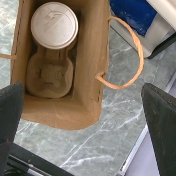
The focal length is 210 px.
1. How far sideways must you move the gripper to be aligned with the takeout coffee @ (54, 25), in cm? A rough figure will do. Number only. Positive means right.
-6
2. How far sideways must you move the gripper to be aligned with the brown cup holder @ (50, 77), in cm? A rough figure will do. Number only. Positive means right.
-9
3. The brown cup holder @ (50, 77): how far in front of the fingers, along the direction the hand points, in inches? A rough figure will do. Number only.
8
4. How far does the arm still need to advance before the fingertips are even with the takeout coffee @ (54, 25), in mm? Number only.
216
